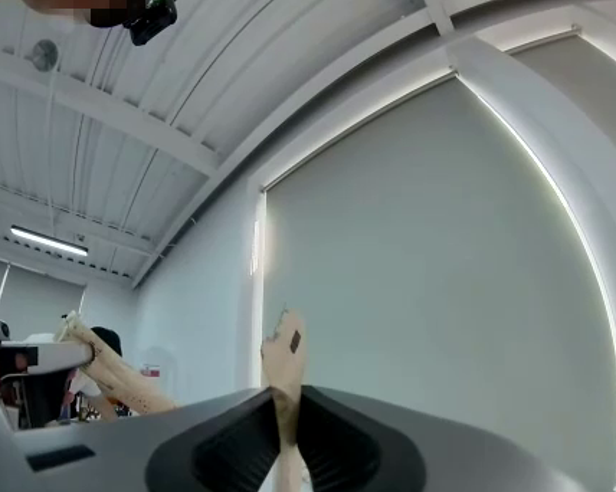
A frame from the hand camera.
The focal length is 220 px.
1. How much distance separates the camera from the spot at pixel [393, 183] in feet?
3.6
2. From the camera's point of view, is the spot at pixel [143, 308] or the spot at pixel [245, 158] farther away?
spot at pixel [143, 308]
3. Between the spot at pixel [110, 251] and the spot at pixel [330, 130], which is further from where the shot was taken?
spot at pixel [110, 251]
4. Work out how far the spot at pixel [143, 308] is from the spot at pixel [245, 158]. Report lengths in feet.
10.0
